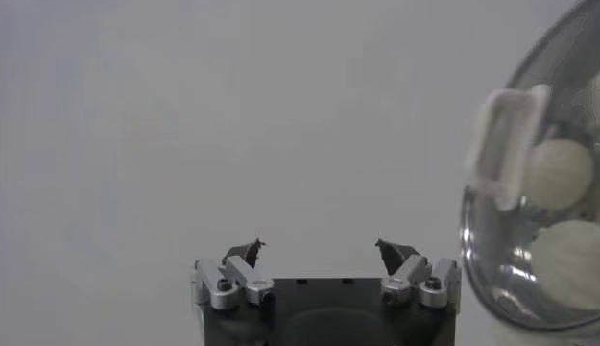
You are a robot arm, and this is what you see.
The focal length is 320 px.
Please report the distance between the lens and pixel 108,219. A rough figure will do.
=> Roughly 594 millimetres.
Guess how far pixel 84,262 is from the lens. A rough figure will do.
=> 587 millimetres from the camera.
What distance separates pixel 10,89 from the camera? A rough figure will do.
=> Pixel 10,89 sits about 606 millimetres away.
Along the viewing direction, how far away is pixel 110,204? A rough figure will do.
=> Its depth is about 597 millimetres.
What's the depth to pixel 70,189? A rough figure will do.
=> Roughly 602 millimetres from the viewpoint.
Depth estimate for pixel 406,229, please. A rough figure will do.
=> 573 millimetres.
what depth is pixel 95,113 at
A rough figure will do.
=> Roughly 607 millimetres.
